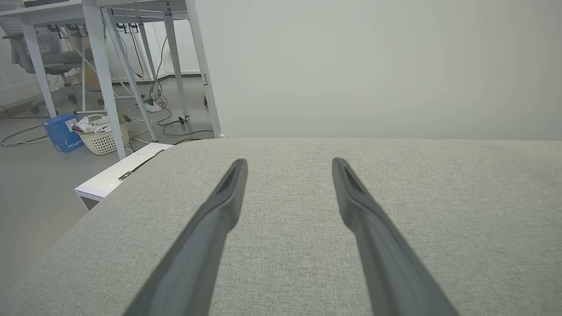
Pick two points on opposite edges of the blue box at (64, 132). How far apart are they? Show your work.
Real size ≈ 22.5 cm
Edge pixels: (58, 115), (70, 150)
Size in the image = √((70 − 58)² + (150 − 115)²) = 37 px
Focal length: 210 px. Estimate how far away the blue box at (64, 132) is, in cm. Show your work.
Depth = focal length × real size / size in the image = 210 × 22.5 / 37 = 127.7 cm
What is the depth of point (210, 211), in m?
0.073
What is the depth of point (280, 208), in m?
0.282
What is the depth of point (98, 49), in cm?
83.5
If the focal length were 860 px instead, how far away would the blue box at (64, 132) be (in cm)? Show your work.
Depth = focal length × real size / size in the image = 860 × 22.5 / 37 = 523.0 cm
